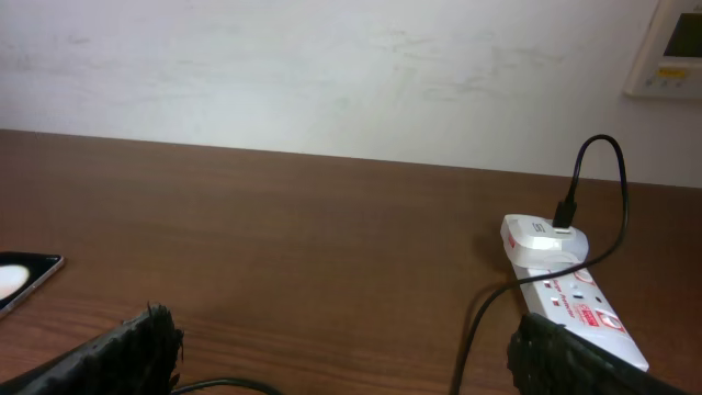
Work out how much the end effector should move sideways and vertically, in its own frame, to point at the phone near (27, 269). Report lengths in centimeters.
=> Left 31.7 cm and down 13.9 cm.
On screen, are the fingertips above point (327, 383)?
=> Yes.
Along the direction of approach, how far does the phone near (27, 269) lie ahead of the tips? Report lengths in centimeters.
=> 21.3 cm.
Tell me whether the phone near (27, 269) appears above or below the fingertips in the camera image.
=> Above.
